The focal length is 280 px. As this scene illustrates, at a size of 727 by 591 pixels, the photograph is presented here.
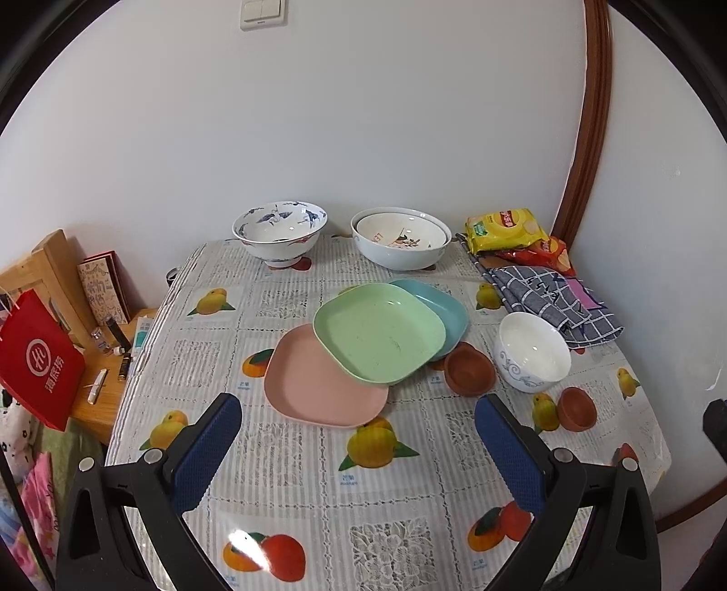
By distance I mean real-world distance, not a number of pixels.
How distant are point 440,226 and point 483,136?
0.838ft

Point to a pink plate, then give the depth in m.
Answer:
(318, 390), 0.323 m

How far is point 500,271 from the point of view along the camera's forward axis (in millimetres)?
467

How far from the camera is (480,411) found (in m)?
0.103

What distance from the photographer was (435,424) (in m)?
0.302

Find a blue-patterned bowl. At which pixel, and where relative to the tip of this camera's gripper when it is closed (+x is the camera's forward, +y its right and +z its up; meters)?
(280, 232), offset (0.423, -0.164, 0.210)

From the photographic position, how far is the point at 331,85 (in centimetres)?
40.3

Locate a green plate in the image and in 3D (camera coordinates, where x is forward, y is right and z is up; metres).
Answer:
(380,337), at (0.352, 0.027, -0.026)

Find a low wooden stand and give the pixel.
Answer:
[98,401]

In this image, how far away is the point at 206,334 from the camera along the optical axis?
1.237 ft

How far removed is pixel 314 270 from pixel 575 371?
49.7cm

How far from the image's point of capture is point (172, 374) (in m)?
0.321

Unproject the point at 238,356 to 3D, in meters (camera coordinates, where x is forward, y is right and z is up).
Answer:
(0.356, -0.164, -0.054)

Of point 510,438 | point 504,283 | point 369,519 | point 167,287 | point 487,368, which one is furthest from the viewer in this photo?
point 167,287

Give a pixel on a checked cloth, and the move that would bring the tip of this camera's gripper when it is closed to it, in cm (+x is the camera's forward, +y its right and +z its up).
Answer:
(550, 294), offset (31.6, 36.9, 7.7)

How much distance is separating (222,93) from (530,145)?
70.7cm

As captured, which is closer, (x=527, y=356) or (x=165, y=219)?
(x=527, y=356)

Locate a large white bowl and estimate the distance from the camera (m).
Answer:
(400,239), 0.580 m

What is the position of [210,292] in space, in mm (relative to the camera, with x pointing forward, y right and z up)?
(445, -263, 43)

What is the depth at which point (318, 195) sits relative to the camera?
0.561 metres

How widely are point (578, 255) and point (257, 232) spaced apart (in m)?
0.845

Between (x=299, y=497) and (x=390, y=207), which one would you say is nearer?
(x=299, y=497)

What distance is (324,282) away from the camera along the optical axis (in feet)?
1.569
